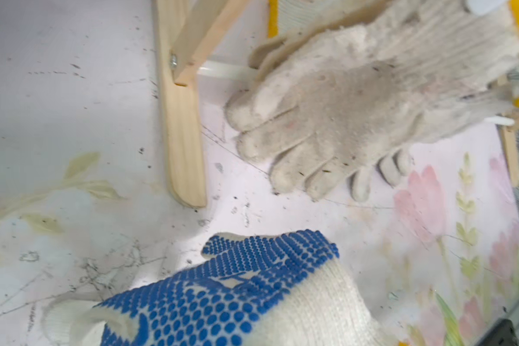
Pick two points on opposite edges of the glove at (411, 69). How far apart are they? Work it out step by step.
Physical span ≈ 21.1 cm
Edge pixels: (245, 158), (512, 17)
Span in the image = √((512 - 245)² + (158 - 17)²) = 302 px
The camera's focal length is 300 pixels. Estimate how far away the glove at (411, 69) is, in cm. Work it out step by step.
Depth = focal length · physical span / span in the image = 300 · 21.1 / 302 = 21.0 cm
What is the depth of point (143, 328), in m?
0.10
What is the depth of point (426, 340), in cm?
39.5
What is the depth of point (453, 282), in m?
0.43
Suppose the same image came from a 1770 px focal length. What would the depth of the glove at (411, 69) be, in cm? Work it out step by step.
Depth = focal length · physical span / span in the image = 1770 · 21.1 / 302 = 123.7 cm
